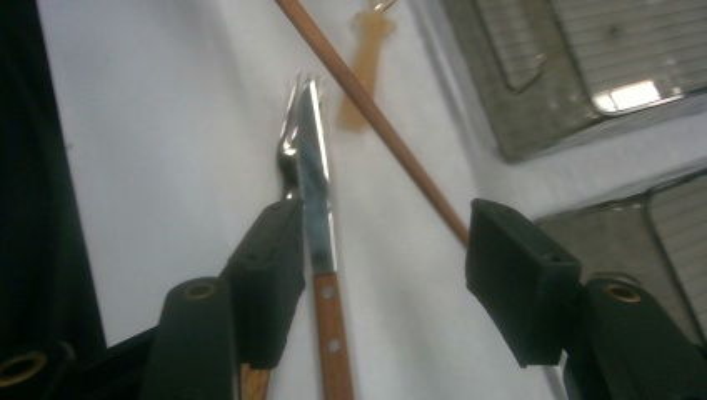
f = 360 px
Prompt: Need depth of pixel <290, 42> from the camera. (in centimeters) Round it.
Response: Around 23 centimeters.

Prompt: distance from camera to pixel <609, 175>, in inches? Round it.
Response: Around 10 inches.

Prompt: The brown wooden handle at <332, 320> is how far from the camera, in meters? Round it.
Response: Around 0.19 meters.

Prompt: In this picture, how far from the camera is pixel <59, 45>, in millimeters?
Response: Around 201 millimeters.

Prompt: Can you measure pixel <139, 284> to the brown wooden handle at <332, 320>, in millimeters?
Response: Around 101 millimeters.

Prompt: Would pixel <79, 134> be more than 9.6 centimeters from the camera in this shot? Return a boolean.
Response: True

